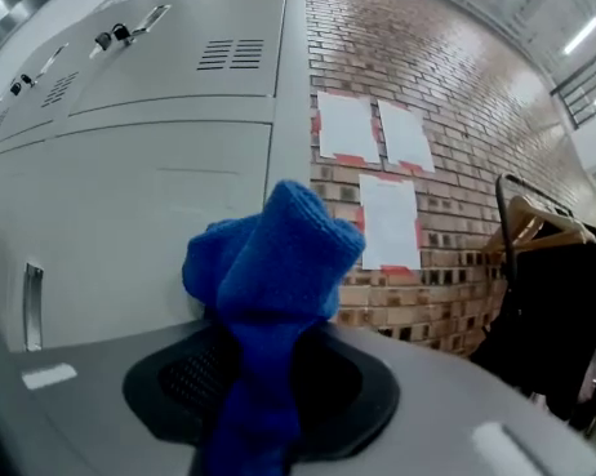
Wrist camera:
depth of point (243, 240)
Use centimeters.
9.1 centimeters
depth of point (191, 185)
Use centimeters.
12.3 centimeters
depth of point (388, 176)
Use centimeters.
64.2 centimeters
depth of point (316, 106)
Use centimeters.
64.8 centimeters
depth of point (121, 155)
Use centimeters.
11.6 centimeters
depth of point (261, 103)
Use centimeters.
14.0 centimeters
